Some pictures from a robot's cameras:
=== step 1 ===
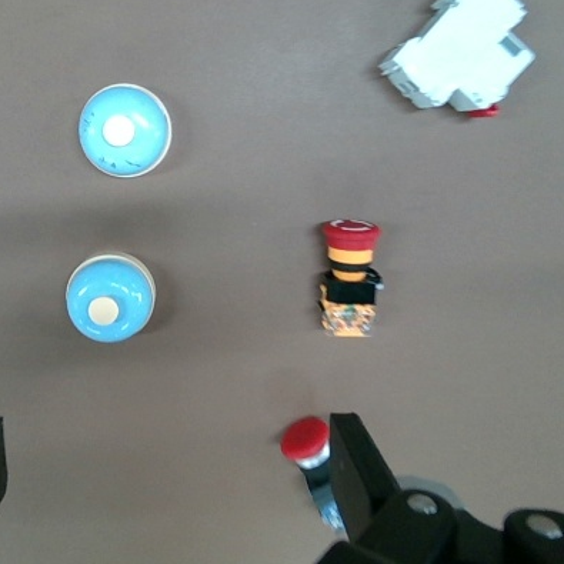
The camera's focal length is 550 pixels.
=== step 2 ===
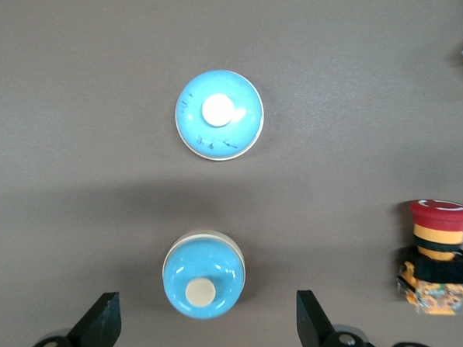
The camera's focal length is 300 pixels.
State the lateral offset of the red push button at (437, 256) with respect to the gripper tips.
Right by 15.6 cm.
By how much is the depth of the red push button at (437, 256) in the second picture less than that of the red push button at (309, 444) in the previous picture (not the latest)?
18.9 cm.
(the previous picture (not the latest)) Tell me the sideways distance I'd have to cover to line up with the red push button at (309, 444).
Right by 8.9 cm.
